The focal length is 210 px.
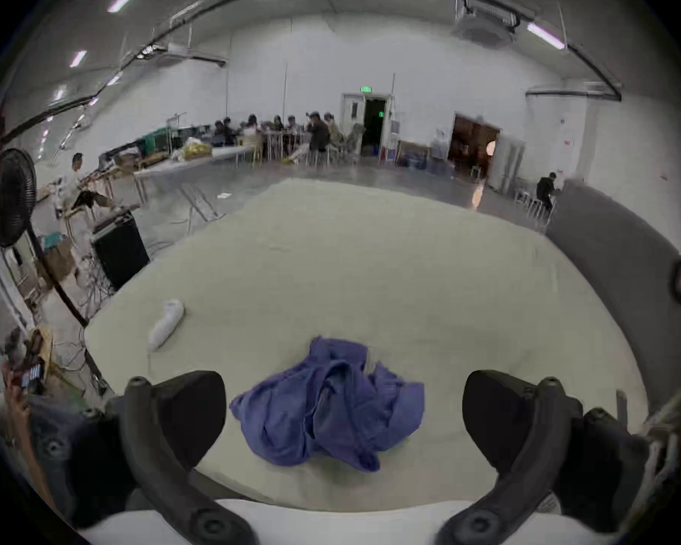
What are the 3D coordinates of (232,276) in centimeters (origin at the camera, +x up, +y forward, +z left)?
(-1.1, 52.7, 28.8)

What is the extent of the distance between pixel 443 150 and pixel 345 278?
6674mm

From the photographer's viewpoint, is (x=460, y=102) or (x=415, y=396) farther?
(x=460, y=102)

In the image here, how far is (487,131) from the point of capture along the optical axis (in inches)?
198.67

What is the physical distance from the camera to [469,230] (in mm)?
919

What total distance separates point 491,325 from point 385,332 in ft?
0.946

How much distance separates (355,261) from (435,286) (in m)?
0.242

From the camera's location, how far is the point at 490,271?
0.641 m

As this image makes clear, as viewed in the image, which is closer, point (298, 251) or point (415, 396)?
point (415, 396)

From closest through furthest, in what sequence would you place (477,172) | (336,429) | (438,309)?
(336,429) < (438,309) < (477,172)

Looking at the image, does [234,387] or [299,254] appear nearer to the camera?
[234,387]

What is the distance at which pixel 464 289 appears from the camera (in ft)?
1.824

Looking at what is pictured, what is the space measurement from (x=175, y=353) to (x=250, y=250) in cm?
38.1

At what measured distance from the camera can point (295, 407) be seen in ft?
0.777

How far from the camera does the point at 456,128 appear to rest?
539.6 centimetres

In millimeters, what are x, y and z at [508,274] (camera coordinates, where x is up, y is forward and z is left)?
(-13, 638, -625)

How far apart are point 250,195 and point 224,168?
258.3 cm

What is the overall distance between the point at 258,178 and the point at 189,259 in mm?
3248

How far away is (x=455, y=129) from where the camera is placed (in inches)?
213.14

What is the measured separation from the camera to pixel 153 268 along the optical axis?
0.513 m

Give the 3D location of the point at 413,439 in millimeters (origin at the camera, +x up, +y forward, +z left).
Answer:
(-259, 255, -112)

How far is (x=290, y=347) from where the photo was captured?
38.3 centimetres

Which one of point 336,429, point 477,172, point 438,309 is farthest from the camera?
point 477,172
